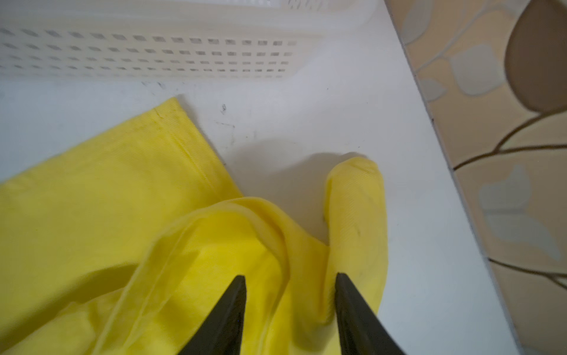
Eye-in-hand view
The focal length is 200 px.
### Please verify whether the lens is less than 7.4 centimetres from the point at 168,161. Return a boolean.
false

### Compute the depth of the point at 513,303 in camera coordinates.
It's about 26.7 centimetres away.

### How far off is the point at 129,263 from the point at 258,99?
approx 17.7 centimetres

### How far away does the point at 181,78 sit from the point where this was shot?
Roughly 19.1 centimetres.

### Tell me how far into the scene the point at 258,99 sits, measured from the camera.
Approximately 21.2 centimetres.

### If I'm looking through this camera, how far away is the point at 129,263?
It's about 15.4 centimetres away.

### What is the Euclidean distance between the point at 78,307 and the point at 212,152?
Looks like 13.3 centimetres.

